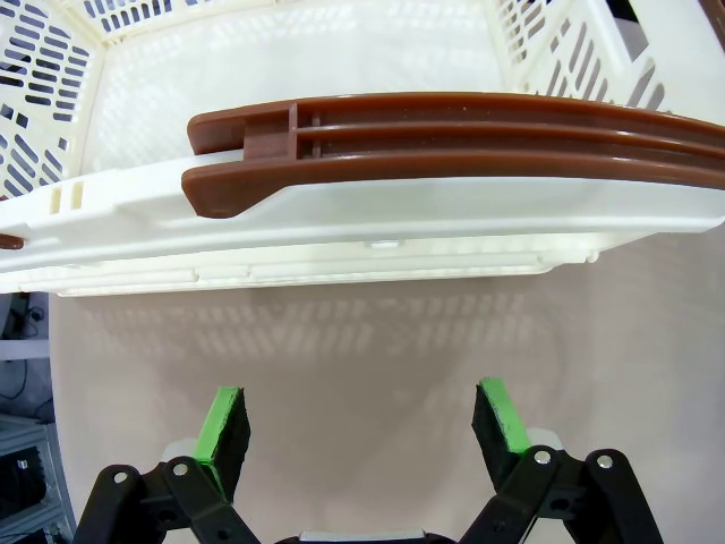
Judge whether the spot at pixel (521, 117) lies more than 0.1 m away from the camera.
Nope
closest to cam between the spot at pixel (621, 209) and the spot at pixel (684, 494)? Tell me briefly.
Should be the spot at pixel (621, 209).
I need to know: is the spot at pixel (483, 367) over 0.5 m from the camera?
Nope
Depth to the spot at pixel (570, 75), please. Round it. Tell me briefly.
Around 0.18 m.
Can you estimate how far the spot at pixel (684, 494) is from the spot at pixel (570, 75)? Round it. Tell me briefly.
Roughly 0.34 m.
How far is the spot at pixel (463, 32) from where the picture was taken? Round it. Answer in a sentence.
It's roughly 0.28 m from the lens.
What depth does the camera see the spot at pixel (571, 321) at? Round it. Tell me briefly.
0.26 m or so.
Q: distance between the spot at pixel (621, 209) and the spot at pixel (571, 321)? Round it. Tell me briefly.
Around 0.19 m.
